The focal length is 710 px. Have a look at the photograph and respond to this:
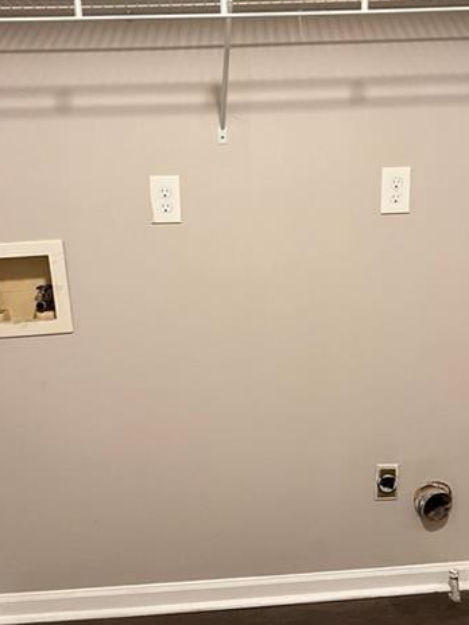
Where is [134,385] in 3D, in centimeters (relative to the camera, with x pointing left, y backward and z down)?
(28, -195, 20)

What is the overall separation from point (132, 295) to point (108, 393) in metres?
0.29

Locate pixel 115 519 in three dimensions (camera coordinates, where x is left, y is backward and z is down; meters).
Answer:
(0.34, -2.04, 0.60)

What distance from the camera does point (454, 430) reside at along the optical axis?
6.69 ft

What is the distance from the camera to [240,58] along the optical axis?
177cm

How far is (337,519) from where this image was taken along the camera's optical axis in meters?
2.08

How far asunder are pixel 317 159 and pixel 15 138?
756mm

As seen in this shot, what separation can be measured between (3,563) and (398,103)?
169cm

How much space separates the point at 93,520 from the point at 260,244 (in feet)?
3.04

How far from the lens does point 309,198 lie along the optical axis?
185 cm

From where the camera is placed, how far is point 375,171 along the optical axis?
1847 millimetres

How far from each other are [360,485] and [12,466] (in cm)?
100

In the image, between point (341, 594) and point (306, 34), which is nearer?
point (306, 34)

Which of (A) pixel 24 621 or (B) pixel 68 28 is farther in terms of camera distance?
(A) pixel 24 621

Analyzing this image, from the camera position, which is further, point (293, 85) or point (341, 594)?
point (341, 594)

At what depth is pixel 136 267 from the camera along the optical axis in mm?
1872

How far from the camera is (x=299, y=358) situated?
6.43 feet

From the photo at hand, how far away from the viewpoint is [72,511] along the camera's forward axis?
2.02m

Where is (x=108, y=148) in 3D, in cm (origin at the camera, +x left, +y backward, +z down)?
(31, -179, -41)

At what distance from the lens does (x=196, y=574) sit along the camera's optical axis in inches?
82.6

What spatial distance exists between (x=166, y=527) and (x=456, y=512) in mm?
873
